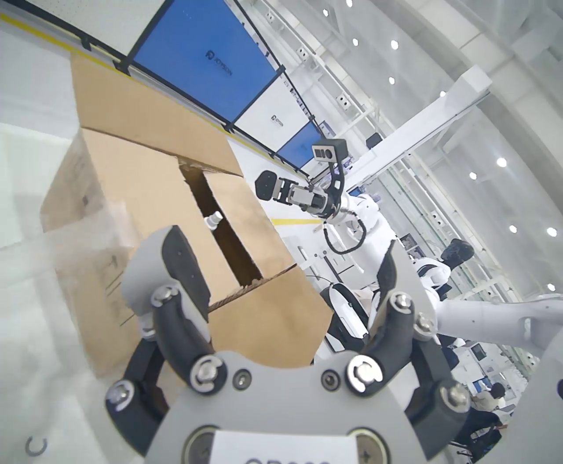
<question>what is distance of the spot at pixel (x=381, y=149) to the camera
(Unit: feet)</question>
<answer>16.9 feet</answer>
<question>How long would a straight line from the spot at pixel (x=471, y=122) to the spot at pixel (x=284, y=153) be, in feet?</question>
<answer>14.2 feet</answer>
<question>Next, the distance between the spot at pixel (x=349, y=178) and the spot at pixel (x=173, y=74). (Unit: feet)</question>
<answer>15.1 feet</answer>
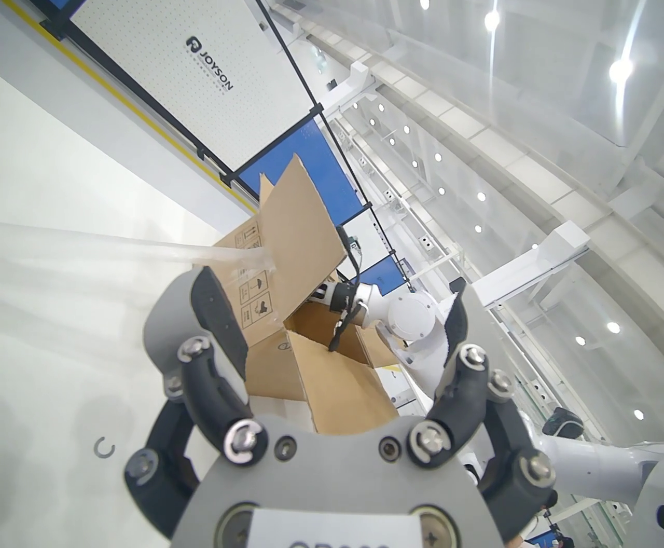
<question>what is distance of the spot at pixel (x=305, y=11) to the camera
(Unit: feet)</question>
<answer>23.5 feet</answer>
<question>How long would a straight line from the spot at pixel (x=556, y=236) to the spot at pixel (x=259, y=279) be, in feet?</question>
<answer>17.8 feet</answer>
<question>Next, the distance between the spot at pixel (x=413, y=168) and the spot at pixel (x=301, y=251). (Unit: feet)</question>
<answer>27.0 feet</answer>
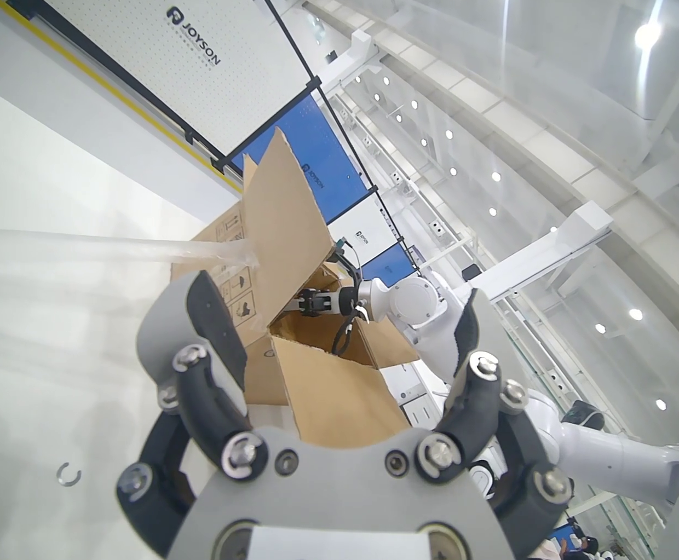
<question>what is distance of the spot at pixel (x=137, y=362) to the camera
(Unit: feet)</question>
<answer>1.0 feet</answer>
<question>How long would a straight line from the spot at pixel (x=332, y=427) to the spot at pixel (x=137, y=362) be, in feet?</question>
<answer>0.8 feet</answer>
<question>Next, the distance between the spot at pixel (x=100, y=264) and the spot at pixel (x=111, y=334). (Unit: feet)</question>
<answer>0.3 feet</answer>
